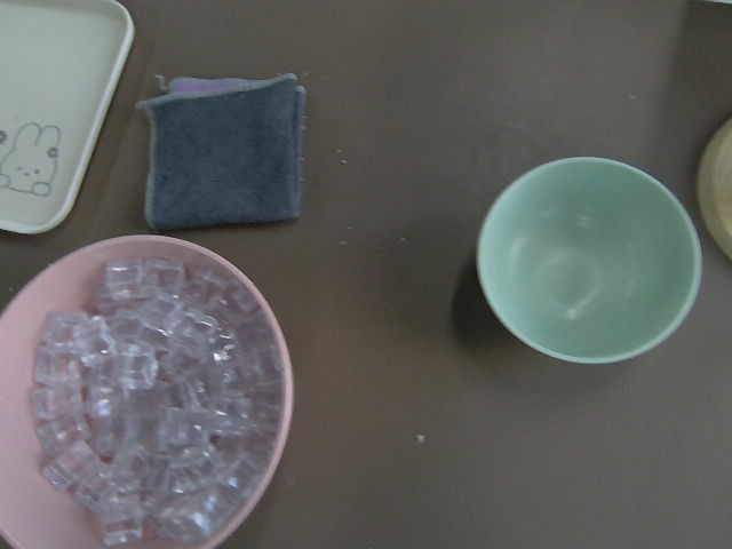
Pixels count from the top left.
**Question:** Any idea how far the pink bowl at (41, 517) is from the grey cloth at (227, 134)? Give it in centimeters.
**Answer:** 29.6cm

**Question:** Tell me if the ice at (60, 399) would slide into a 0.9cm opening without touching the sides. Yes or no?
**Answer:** No

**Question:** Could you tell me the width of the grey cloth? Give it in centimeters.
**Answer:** 12.6cm

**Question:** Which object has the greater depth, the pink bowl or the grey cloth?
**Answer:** The grey cloth

